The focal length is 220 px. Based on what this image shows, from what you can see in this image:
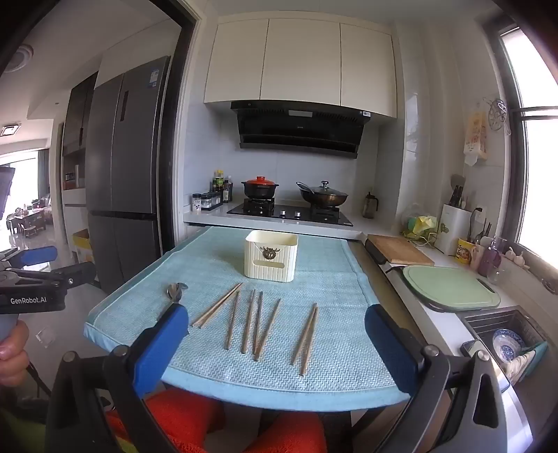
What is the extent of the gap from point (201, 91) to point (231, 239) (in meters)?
0.998

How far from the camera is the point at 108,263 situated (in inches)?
53.68

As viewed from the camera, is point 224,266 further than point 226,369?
Yes

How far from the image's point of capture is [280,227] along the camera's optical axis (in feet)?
3.775

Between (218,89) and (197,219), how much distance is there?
879 mm

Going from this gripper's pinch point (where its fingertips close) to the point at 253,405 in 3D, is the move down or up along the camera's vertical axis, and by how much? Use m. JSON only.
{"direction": "down", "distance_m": 0.247}

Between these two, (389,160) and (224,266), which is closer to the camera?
(224,266)

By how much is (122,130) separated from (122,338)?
1.347m

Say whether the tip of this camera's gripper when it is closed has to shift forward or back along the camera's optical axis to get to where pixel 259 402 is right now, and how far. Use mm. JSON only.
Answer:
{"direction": "forward", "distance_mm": 164}

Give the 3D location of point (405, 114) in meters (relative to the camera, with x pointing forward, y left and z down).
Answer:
(0.931, -0.767, -0.751)

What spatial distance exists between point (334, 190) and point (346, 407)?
1.252 m

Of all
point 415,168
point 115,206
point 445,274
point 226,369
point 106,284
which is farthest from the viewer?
point 106,284

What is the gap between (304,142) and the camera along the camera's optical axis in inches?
56.28

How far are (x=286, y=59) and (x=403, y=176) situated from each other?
1038 millimetres

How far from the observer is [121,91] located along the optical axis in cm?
91.9

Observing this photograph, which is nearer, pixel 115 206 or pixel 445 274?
pixel 445 274

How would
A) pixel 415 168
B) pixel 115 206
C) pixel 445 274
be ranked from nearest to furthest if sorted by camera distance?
1. pixel 445 274
2. pixel 415 168
3. pixel 115 206

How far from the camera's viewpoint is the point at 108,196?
1177 mm

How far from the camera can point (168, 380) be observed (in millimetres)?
306

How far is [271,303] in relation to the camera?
1.852ft

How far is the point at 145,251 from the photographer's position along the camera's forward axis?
4.088ft

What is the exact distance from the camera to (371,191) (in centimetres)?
156.6

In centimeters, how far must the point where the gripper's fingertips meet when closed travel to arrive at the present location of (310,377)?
30.3

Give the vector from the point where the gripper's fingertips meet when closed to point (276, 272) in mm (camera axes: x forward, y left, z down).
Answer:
(538, -1, 61)

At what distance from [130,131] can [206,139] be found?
0.554 metres

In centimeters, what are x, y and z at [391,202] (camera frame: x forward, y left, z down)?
(119.4, -72.7, -24.5)

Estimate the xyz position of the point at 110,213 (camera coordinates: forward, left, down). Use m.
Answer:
(1.215, 1.213, -0.204)
